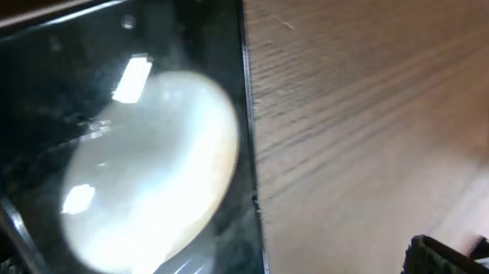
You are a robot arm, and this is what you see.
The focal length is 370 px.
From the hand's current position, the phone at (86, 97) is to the left.
